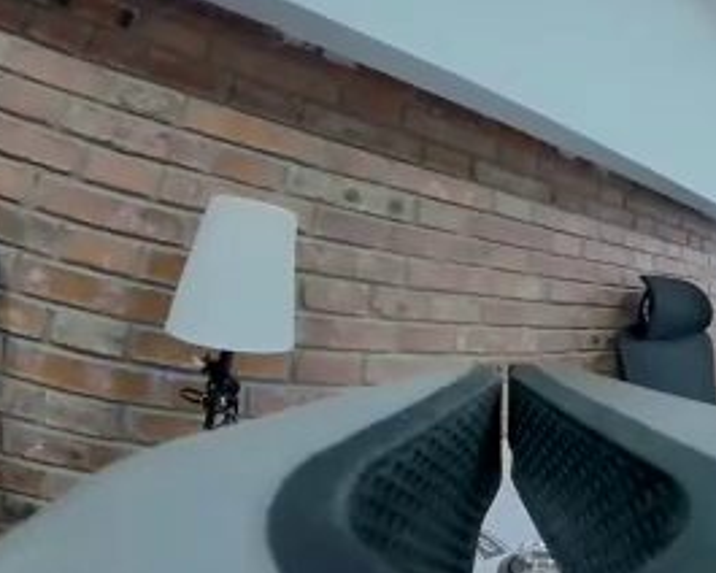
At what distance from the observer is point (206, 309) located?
1.609 feet

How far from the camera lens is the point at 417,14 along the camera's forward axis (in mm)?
588

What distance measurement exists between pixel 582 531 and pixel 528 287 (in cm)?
85.4

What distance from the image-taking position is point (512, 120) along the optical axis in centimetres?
75.1

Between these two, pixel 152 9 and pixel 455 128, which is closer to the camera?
pixel 152 9

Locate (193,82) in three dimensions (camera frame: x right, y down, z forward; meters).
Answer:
(-0.282, -0.305, 0.619)

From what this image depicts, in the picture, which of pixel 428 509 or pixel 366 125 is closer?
pixel 428 509

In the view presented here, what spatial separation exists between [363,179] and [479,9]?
15.70 inches

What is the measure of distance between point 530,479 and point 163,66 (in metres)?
0.725

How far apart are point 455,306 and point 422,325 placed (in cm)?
7.9

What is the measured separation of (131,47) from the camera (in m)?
0.579

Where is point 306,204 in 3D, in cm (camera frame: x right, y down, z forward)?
(-8.8, -13.4, 69.7)

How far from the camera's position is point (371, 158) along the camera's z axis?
2.391 feet

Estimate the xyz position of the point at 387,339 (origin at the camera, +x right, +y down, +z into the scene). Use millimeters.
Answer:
(51, 95, 761)

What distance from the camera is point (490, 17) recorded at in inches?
25.17

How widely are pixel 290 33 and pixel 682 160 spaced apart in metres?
1.109

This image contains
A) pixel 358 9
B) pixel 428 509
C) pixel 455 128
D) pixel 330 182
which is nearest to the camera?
pixel 428 509

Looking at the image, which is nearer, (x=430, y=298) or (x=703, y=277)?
(x=430, y=298)

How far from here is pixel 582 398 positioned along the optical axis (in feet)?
0.296

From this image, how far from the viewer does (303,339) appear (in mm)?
711

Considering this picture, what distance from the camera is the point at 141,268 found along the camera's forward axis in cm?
62.2

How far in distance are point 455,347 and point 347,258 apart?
279mm

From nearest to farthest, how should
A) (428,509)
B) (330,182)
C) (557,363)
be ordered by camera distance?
(428,509), (330,182), (557,363)
